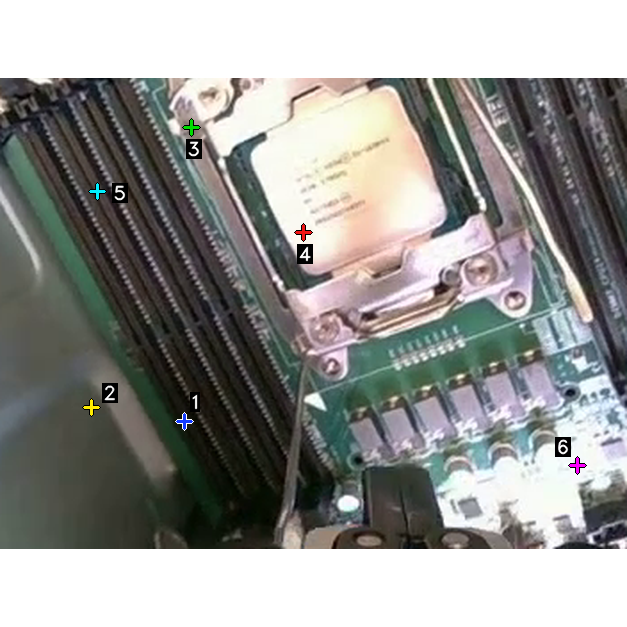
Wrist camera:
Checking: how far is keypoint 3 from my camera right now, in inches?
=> 7.4 inches
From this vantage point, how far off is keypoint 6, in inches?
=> 8.1 inches
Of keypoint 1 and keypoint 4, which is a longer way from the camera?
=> keypoint 1
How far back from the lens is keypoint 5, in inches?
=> 7.8 inches
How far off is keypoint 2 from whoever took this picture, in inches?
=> 8.4 inches
